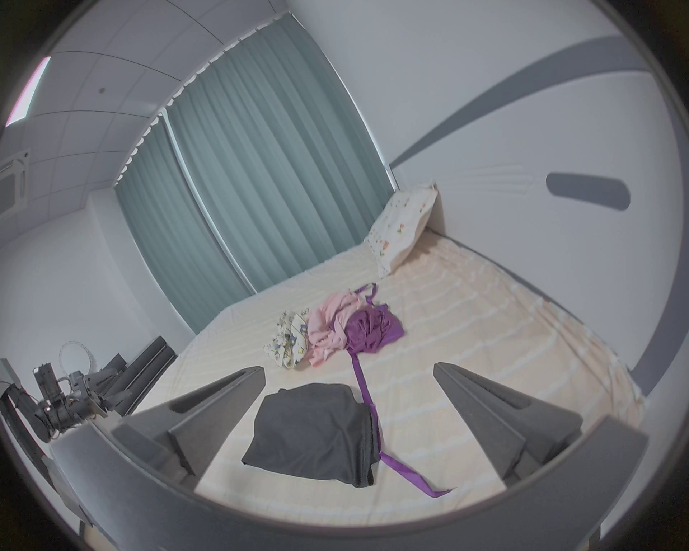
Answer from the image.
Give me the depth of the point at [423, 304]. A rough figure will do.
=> The depth is 53 cm.
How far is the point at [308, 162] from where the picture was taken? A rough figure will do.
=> The depth is 147 cm.
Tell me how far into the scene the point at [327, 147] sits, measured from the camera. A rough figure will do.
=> Around 142 cm.
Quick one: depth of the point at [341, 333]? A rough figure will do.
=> I'd estimate 52 cm.
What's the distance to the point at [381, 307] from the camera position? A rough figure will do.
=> It's 58 cm away.
